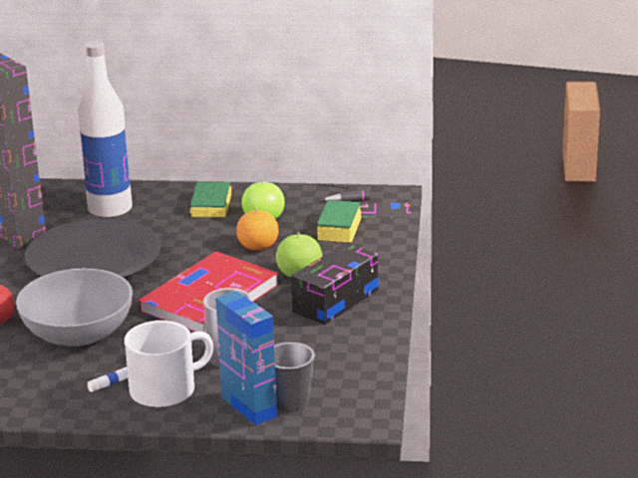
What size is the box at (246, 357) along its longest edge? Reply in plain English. Approximately 0.18 m.
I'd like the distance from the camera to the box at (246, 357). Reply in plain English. Estimated at 2.21 m.
